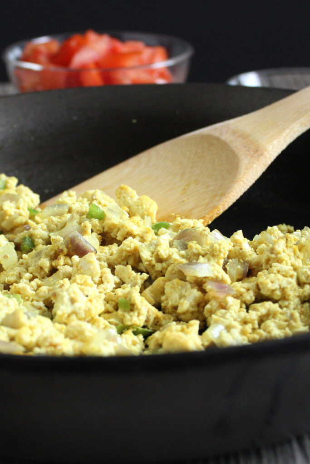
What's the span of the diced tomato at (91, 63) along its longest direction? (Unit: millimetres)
109 mm, roughly.

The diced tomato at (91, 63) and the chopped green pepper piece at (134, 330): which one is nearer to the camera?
Going with the chopped green pepper piece.

